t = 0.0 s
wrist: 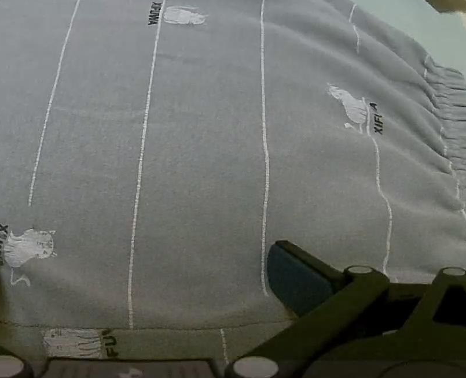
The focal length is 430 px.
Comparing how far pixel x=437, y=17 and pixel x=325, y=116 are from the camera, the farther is pixel x=437, y=17.
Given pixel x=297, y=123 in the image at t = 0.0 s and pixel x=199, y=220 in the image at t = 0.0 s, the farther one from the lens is pixel x=297, y=123 in the image at t = 0.0 s.
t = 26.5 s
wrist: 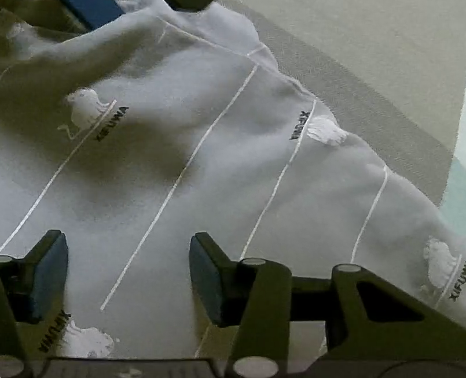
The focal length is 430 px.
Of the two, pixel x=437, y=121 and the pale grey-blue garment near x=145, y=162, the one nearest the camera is the pale grey-blue garment near x=145, y=162.
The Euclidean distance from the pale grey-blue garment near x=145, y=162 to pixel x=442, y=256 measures 14 cm.
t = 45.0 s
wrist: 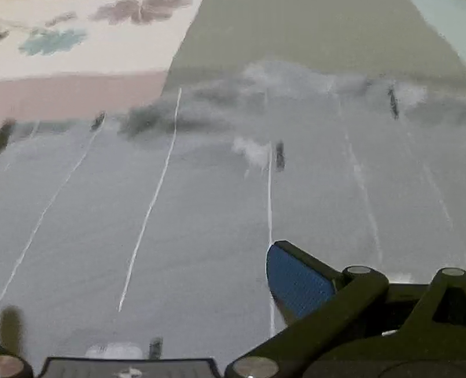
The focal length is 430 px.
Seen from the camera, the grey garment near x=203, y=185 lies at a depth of 20 cm.
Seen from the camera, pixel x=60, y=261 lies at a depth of 17 cm.
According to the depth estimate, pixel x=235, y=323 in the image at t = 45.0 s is 15 cm from the camera.
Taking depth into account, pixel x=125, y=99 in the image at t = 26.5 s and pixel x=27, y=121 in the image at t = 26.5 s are 4 cm apart.
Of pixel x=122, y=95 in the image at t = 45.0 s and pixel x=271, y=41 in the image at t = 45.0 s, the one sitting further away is pixel x=271, y=41 in the image at t = 45.0 s.
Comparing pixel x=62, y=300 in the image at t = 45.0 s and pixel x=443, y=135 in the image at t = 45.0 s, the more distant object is pixel x=443, y=135 in the image at t = 45.0 s.
